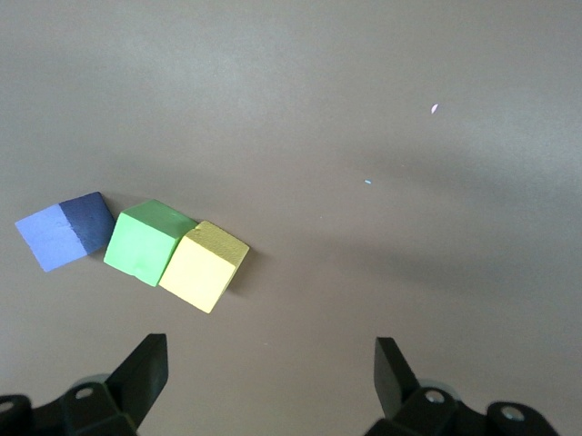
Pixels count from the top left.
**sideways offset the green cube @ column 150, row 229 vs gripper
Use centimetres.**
left: 12.9

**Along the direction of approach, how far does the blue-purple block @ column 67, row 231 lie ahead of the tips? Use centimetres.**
19.2

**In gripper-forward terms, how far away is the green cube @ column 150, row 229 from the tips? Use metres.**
0.180

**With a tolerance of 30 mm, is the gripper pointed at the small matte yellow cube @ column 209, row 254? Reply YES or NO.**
NO.

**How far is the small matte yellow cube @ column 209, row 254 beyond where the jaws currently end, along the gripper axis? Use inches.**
7.0

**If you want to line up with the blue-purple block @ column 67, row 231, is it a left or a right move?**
left

